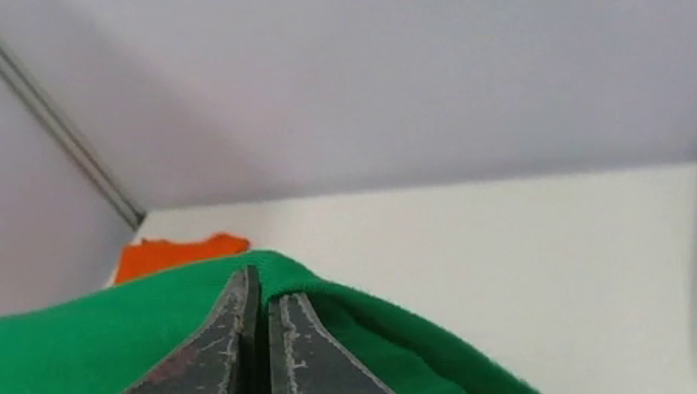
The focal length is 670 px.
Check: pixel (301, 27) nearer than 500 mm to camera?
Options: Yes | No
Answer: No
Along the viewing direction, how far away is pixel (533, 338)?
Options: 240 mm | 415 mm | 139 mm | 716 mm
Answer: 716 mm
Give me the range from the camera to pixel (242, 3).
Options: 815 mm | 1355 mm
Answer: 815 mm
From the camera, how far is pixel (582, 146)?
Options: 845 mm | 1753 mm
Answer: 845 mm
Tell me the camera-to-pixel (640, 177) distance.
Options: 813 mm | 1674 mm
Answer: 813 mm
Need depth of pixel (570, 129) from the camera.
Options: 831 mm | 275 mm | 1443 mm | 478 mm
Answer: 831 mm
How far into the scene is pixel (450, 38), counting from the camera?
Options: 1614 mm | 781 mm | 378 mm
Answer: 781 mm
